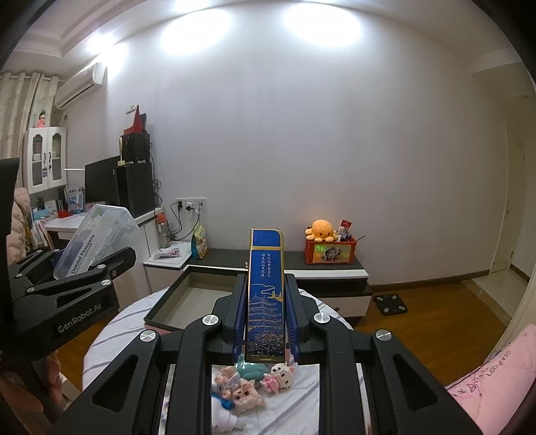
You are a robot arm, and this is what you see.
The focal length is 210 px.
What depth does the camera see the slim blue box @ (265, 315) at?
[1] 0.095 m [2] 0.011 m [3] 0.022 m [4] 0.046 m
1
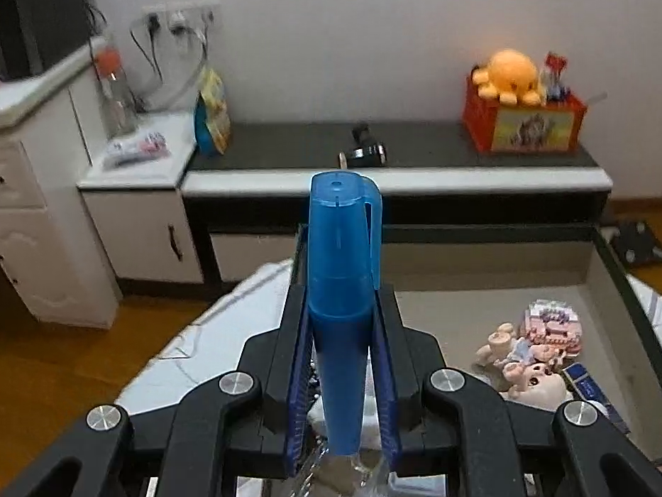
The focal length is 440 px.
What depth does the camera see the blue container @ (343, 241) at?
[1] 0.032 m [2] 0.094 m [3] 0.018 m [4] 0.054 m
2
